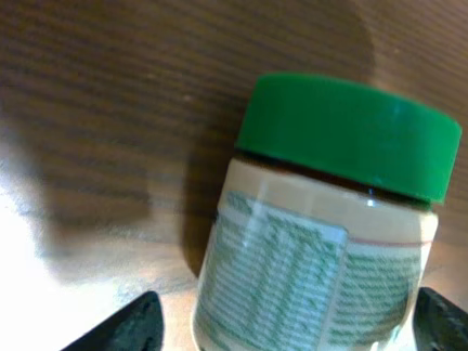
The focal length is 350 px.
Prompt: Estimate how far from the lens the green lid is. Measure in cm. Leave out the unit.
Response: 8.3

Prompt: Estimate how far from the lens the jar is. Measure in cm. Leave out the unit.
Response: 8.5

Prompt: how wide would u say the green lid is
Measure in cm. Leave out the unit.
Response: 2.1

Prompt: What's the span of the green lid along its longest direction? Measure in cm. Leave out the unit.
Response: 5.8

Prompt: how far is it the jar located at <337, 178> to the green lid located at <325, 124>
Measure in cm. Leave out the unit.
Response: 1.3

